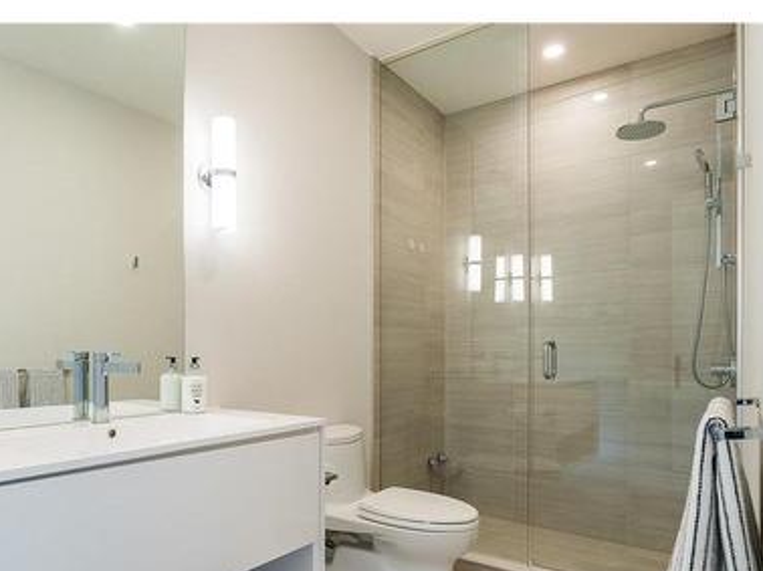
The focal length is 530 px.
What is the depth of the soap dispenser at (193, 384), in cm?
159.1
